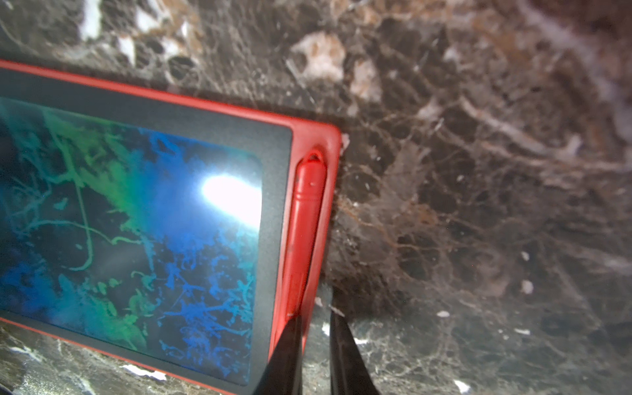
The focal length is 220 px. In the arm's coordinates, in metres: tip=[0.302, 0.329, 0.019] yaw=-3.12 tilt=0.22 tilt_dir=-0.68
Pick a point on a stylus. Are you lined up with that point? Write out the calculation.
Stylus: at (310, 176)
Where the gripper would land: (316, 318)
Error right in the picture ≈ -0.002 m
Error up in the picture ≈ 0.062 m
Picture right, in the arm's axes = (cos(yaw), sin(yaw)) = (cos(-3.12), sin(-3.12)) = (-1.000, -0.022)
Picture up, in the arm's axes = (-sin(yaw), cos(yaw)) = (0.022, -1.000)
Move = error right * picture right + error up * picture up = -0.002 * (-1.000, -0.022) + 0.062 * (0.022, -1.000) = (0.003, -0.062) m
Goal = tip + move = (0.302, 0.329) + (0.003, -0.062) = (0.305, 0.267) m
Distance to move = sqrt(0.003^2 + (-0.062)^2) = 0.062 m
Lined up (within 0.02 m)? 0.062 >= 0.02, so no
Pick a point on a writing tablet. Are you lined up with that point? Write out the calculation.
Writing tablet: at (148, 183)
Where the gripper would land: (316, 318)
Error right in the picture ≈ -0.067 m
Error up in the picture ≈ 0.056 m
Picture right, in the arm's axes = (cos(yaw), sin(yaw)) = (cos(-3.12), sin(-3.12)) = (-1.000, -0.022)
Picture up, in the arm's axes = (-sin(yaw), cos(yaw)) = (0.022, -1.000)
Move = error right * picture right + error up * picture up = -0.067 * (-1.000, -0.022) + 0.056 * (0.022, -1.000) = (0.068, -0.055) m
Goal = tip + move = (0.302, 0.329) + (0.068, -0.055) = (0.370, 0.274) m
Distance to move = sqrt(0.068^2 + (-0.055)^2) = 0.087 m
Lined up (within 0.02 m)? 0.087 >= 0.02, so no
